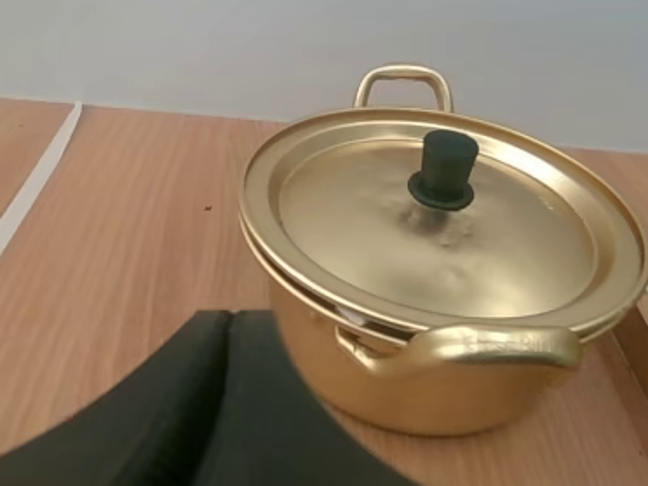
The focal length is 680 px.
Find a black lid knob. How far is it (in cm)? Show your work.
Location: (441, 187)
Edge pixels: (438, 207), (449, 131)
Size in pixels = sqrt((449 - 438)**2 + (207 - 131)**2) = 77 px
Physical size ~ 3.1 cm
Depth = focal length * physical size / size in pixels = 680 * 3.1 / 77 = 27.4 cm
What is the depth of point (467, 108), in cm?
49.6
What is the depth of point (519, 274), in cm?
25.2
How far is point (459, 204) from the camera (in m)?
0.274
